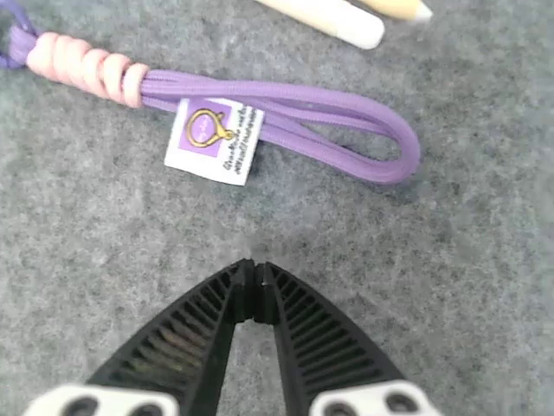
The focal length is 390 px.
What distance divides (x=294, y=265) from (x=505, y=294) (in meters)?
0.074

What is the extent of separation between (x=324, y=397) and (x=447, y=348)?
0.251 ft

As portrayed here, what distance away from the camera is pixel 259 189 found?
0.452ft

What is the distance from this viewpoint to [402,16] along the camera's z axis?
145 millimetres

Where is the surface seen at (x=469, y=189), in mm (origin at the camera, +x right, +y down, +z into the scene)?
(66, -7, 140)

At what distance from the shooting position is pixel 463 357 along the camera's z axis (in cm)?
13.2

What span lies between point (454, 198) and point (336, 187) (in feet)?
0.139

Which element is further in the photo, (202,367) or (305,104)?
(305,104)

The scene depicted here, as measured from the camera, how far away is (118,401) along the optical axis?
70 millimetres

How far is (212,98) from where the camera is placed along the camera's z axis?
5.41 inches

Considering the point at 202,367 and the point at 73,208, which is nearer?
the point at 202,367

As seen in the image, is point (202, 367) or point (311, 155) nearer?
point (202, 367)

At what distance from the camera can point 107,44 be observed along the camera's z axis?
0.466ft

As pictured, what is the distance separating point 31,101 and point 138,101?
0.039 m

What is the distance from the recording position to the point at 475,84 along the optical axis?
0.475 ft

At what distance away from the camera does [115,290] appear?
0.131 metres

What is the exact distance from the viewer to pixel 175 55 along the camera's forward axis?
0.468ft

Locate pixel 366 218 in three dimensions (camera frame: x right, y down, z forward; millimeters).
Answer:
(29, 4, 138)

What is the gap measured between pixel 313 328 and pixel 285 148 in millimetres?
67

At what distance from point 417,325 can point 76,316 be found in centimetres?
11.4

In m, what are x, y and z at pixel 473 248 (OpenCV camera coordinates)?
(0.066, 0.014, 0.138)
